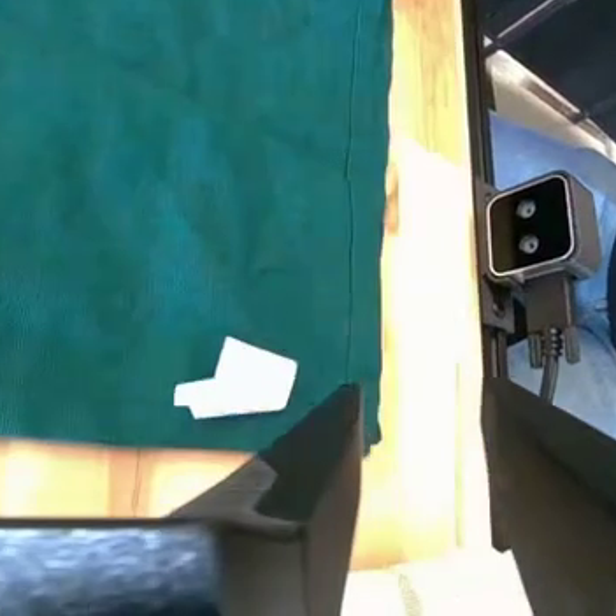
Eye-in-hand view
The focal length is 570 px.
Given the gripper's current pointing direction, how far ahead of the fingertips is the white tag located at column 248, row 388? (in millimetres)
~71 millimetres
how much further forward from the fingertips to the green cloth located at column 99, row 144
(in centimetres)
~8.2 centimetres
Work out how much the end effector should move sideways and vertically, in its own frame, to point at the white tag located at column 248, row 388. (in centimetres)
left: 5.2 centimetres and down: 3.4 centimetres
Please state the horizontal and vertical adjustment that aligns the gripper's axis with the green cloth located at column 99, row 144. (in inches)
left: 3.7 inches and up: 1.7 inches
